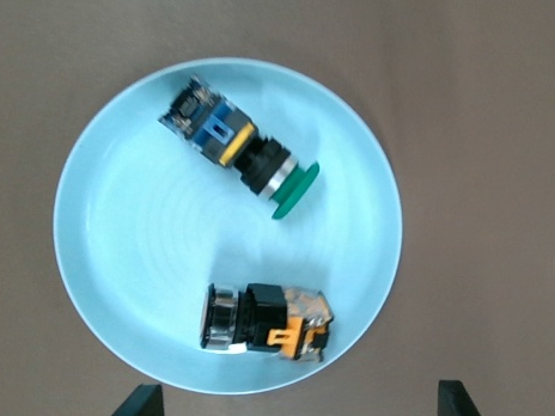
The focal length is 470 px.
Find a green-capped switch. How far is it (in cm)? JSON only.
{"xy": [239, 150], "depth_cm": 22.4}
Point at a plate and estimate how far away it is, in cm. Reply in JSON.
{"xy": [126, 224], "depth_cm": 25.8}
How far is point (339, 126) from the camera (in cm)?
25.8
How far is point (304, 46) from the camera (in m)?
0.259
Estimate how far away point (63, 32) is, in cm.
24.2
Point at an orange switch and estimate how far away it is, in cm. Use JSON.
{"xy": [267, 323], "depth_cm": 24.1}
